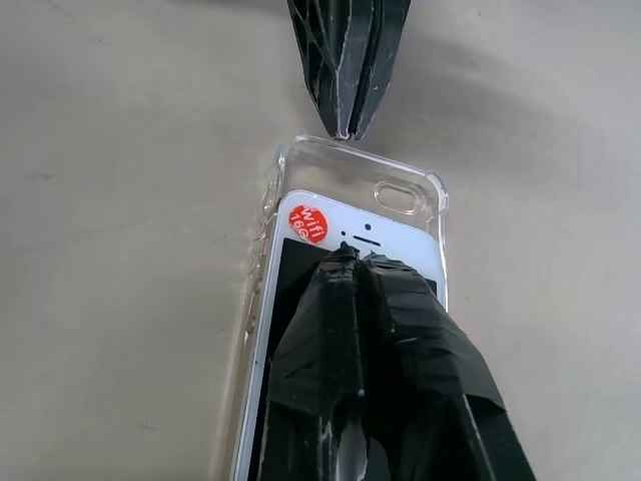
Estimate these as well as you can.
Query: Pixel (176,193) — depth? (in millimetres)
Result: 106
Query: In this picture, how far from the camera is pixel (484,259)? (in millimetres)
Result: 124
Query: depth of pixel (500,258)
(in millimetres)
Result: 125
Query: Could you estimate how far pixel (239,440) is from the camera? (in millimetres)
Result: 86
